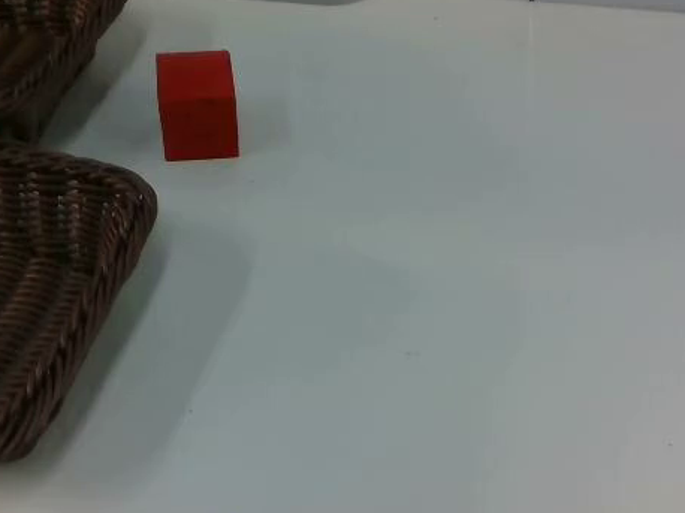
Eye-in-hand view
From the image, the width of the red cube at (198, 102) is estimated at 5 centimeters.
